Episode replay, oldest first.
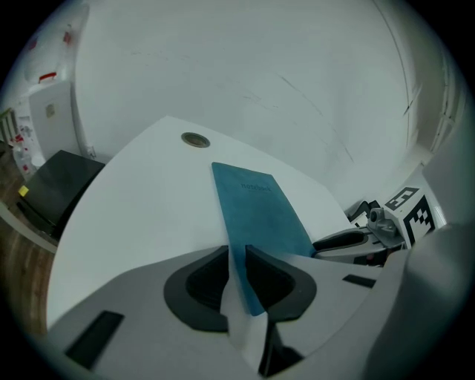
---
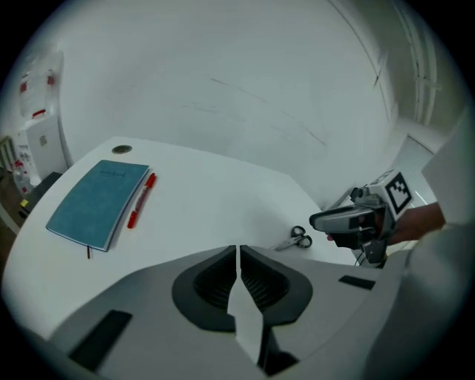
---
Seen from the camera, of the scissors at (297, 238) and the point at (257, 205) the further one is the point at (257, 205).
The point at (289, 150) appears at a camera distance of 29.6 inches.
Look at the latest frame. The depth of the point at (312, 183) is 41.0 inches.
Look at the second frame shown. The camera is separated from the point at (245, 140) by 25.5 inches.
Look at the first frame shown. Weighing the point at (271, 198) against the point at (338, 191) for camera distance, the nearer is the point at (271, 198).
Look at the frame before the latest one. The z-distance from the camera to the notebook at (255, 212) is 6.1 inches.
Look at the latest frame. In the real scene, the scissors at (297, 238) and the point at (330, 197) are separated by 64.4 inches, point to point.
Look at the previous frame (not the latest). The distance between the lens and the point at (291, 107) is 17.5 inches.
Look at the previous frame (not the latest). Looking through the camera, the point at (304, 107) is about 17.4 inches away.
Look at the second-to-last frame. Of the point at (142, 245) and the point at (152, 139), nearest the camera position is the point at (142, 245).
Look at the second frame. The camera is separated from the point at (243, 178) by 15.0 inches.
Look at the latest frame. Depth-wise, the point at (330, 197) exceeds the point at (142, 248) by 48.3 inches.
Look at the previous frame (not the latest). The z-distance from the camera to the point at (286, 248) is 5.6 inches.
